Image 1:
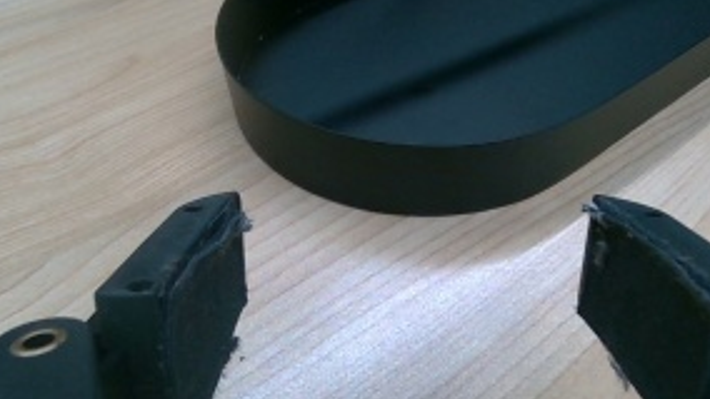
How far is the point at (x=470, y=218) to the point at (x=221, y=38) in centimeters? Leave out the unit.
11.0

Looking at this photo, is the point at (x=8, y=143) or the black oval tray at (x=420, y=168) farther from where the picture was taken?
point at (x=8, y=143)

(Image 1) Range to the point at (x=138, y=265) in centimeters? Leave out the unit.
7.7

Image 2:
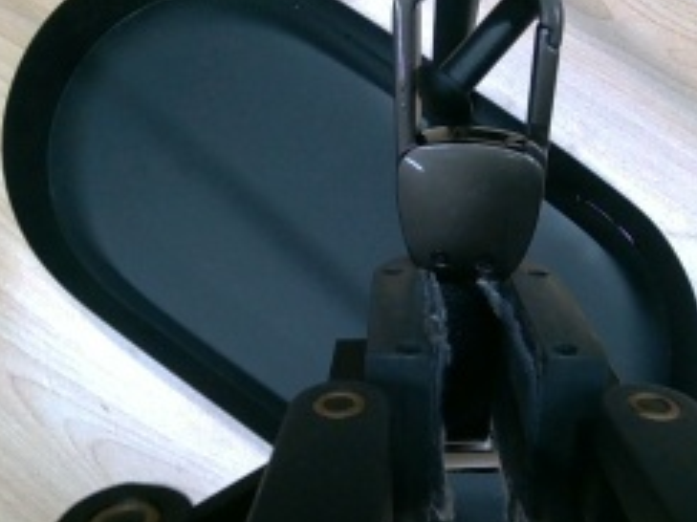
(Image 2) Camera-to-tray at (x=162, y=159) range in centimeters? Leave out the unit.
27.9

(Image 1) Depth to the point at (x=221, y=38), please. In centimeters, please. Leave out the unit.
19.8

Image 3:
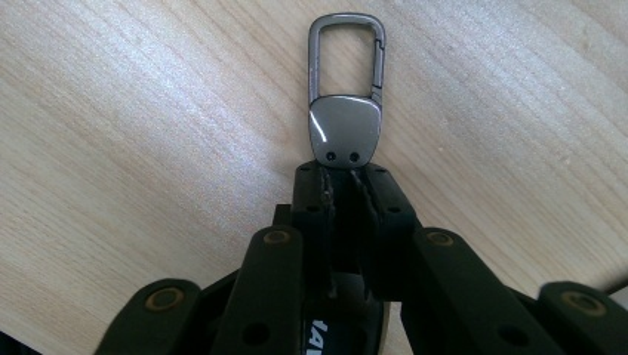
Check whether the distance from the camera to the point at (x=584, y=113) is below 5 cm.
No

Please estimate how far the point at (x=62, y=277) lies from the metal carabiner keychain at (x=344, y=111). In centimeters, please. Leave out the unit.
12.0

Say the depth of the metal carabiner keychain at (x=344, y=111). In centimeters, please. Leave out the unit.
8.1

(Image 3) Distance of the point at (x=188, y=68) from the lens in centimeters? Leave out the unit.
9.6

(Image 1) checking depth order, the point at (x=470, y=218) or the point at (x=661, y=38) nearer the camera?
point at (x=470, y=218)

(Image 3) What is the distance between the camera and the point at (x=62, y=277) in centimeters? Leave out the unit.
11.9

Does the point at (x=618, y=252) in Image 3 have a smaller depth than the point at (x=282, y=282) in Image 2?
Yes

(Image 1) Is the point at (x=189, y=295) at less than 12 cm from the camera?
Yes

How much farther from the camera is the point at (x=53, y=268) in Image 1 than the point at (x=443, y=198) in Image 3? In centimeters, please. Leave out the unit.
5.9

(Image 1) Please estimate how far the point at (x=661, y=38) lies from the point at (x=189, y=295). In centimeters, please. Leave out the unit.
23.8

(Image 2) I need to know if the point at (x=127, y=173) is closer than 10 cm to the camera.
No

